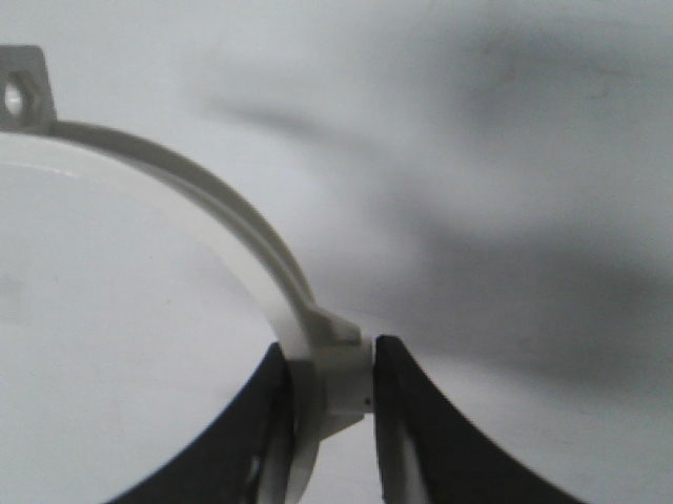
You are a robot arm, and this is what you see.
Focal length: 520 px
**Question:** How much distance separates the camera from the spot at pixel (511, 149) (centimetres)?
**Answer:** It's roughly 17.9 cm from the lens.

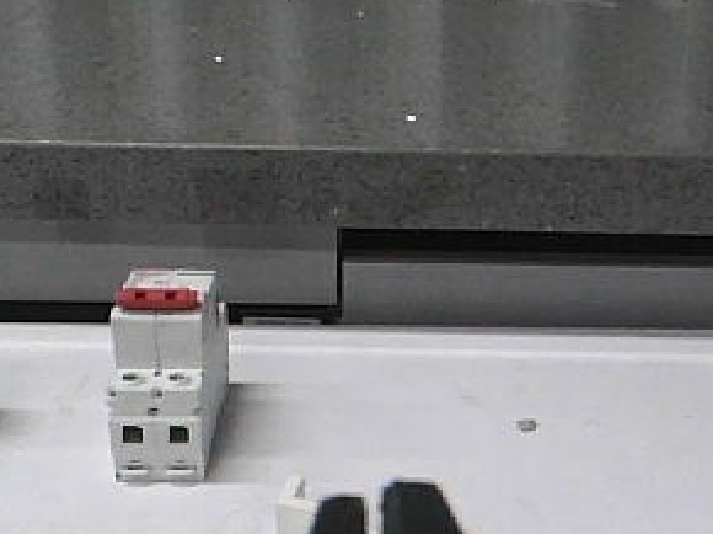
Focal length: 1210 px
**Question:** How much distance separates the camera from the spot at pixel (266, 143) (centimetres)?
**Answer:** It's roughly 56.0 cm from the lens.

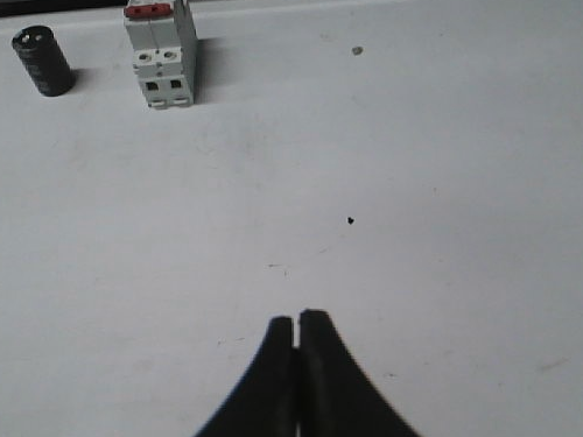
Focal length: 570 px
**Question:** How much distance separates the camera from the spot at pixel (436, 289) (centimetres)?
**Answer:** It's roughly 33.4 cm from the lens.

